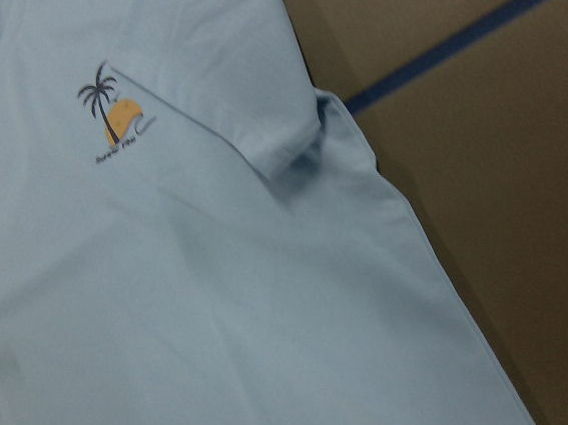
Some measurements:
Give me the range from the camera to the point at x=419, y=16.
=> 249 mm
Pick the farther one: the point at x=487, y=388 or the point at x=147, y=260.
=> the point at x=147, y=260
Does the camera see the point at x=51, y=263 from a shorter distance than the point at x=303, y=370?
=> no
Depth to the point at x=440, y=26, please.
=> 244 mm
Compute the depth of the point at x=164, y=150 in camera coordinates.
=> 319 mm
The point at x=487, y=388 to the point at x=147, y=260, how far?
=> 224 mm
